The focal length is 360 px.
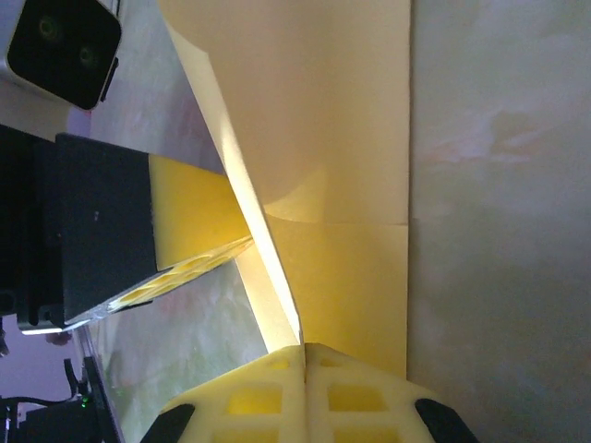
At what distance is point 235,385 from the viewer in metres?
0.071

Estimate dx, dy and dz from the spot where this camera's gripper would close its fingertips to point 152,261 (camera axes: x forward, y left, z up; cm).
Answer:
(1.1, 4.4, 2.5)

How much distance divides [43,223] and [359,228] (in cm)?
10.2

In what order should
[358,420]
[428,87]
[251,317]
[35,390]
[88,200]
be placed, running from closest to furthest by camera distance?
[358,420], [428,87], [88,200], [251,317], [35,390]

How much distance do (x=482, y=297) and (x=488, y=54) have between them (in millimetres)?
47

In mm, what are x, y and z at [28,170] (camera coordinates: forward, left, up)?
(120, 91, 17)

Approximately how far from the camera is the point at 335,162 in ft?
0.304

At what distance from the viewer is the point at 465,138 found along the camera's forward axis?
0.236 feet

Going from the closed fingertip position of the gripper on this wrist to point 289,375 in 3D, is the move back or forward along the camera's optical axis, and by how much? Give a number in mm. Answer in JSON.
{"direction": "back", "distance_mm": 19}

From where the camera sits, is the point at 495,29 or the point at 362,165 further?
the point at 362,165

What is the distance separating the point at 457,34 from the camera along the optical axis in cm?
7.4

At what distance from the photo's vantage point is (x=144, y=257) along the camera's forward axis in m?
0.104

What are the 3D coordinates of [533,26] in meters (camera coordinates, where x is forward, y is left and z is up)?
(0.062, -0.041, 0.034)

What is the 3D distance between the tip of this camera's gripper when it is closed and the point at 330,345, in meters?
0.008

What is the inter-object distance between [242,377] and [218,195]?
0.194ft

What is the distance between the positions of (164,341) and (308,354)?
16.9cm

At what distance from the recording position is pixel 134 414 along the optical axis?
0.279m

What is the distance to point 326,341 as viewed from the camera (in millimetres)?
94

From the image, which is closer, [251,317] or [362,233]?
[362,233]

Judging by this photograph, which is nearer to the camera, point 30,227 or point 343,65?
point 343,65

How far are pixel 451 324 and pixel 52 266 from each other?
4.88 inches

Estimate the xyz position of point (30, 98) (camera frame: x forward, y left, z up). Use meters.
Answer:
(0.140, 0.105, 0.049)

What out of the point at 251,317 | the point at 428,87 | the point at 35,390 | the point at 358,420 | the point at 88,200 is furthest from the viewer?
the point at 35,390

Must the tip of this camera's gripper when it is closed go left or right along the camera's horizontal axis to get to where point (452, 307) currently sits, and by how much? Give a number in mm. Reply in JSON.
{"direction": "right", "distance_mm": 30}

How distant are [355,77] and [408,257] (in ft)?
0.149

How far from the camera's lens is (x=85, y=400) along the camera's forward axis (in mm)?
389

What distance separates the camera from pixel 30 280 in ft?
0.378
